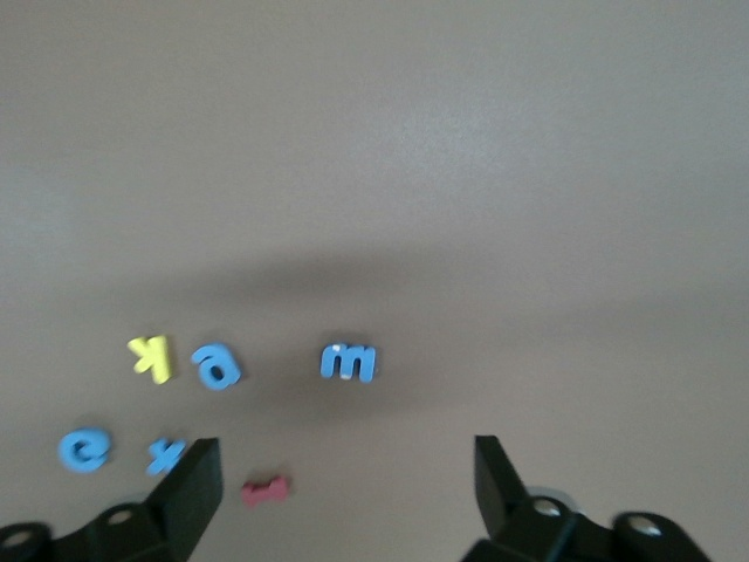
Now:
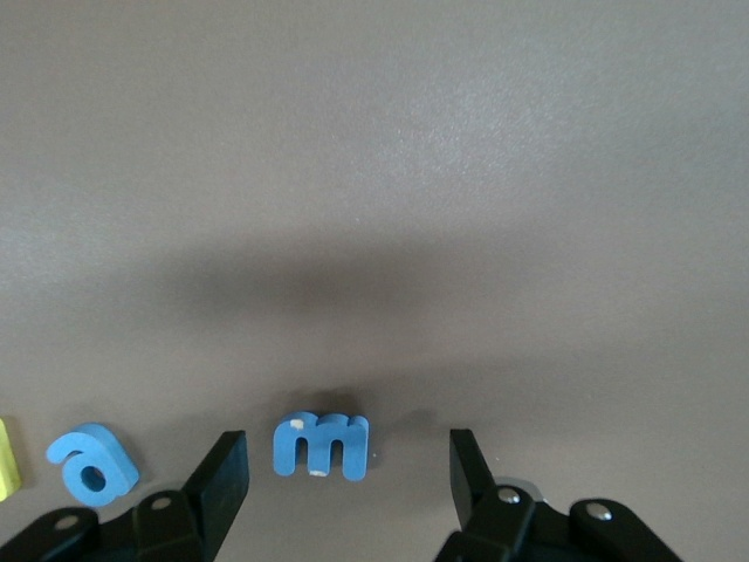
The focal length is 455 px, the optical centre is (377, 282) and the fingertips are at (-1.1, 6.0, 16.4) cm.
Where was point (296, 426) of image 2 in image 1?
[336, 349]
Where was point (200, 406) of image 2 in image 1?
[279, 337]
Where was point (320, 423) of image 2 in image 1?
[349, 348]
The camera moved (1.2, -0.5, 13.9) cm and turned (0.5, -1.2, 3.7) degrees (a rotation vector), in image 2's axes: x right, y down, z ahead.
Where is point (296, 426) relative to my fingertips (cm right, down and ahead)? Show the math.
In image 1: (336, 349)
Lens distortion: small
Corrected for the turn = (336, 349) rotated by (-0.5, 1.2, -3.7) degrees = (350, 355)
Disparity in y = 355 - 426 = -71 px
Pixels from centre = 355 - 282 = 73 px
Depth = (focal length · move down - pixels from centre · move ahead) / disparity = (455 · (-0.5) - 73 · 13.9) / (-71) = (-227.5 - 1014.7) / (-71) = -1242.2 / (-71) = 17.5 cm
Right of the camera = (x - centre x) · depth / focal length = (296 - 377) · 17.5 / 455 = -3.1 cm
Down from the camera = (y - centre y) · depth / focal length = (426 - 282) · 17.5 / 455 = 5.5 cm
Offset = (right, down, depth) - fingertips = (-3.1, 5.5, 17.5) - (-1.1, 6.0, 16.4) = (-2.0, -0.5, 1.1) cm
Between the fingers? maybe
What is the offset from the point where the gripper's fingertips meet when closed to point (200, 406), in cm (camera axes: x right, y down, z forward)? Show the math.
In image 1: (279, 337)
Lens distortion: small
Corrected for the turn = (279, 337) rotated by (-0.5, 1.2, -3.7) degrees = (293, 347)
Disparity in x = 293 - 200 = 93 px
Pixels from centre = 293 - 377 = -84 px
Depth = (focal length · move right - pixels from centre · move ahead) / disparity = (455 · 1.2 - (-84) · 13.9) / 93 = (546 - (-1167.6)) / 93 = 1713.6 / 93 = 18.4 cm
Right of the camera = (x - centre x) · depth / focal length = (200 - 377) · 18.4 / 455 = -7.2 cm
Down from the camera = (y - centre y) · depth / focal length = (406 - 282) · 18.4 / 455 = 5.0 cm
Offset = (right, down, depth) - fingertips = (-7.2, 5.0, 18.4) - (-1.1, 6.0, 16.4) = (-6.1, -1.0, 2.0) cm
Between the fingers? no
